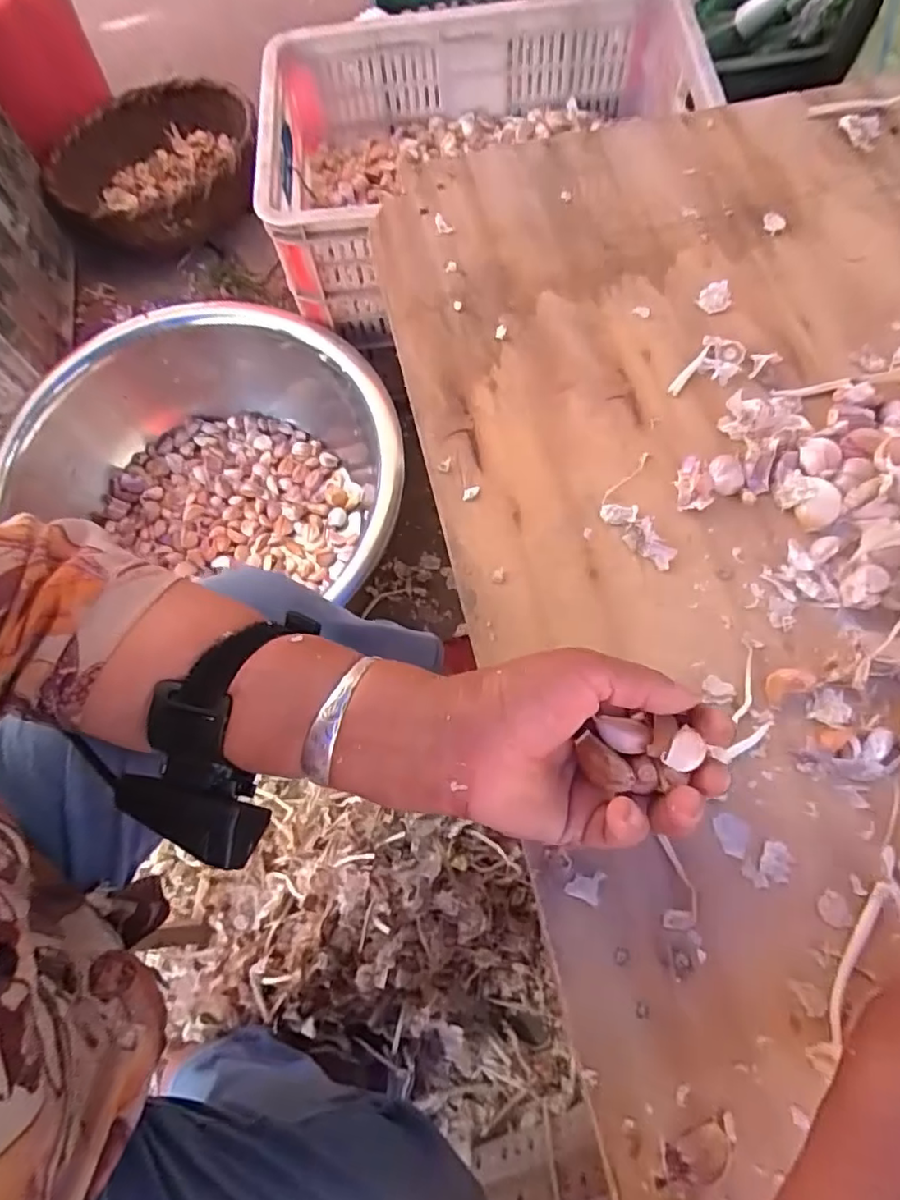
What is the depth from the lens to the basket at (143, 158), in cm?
101.2
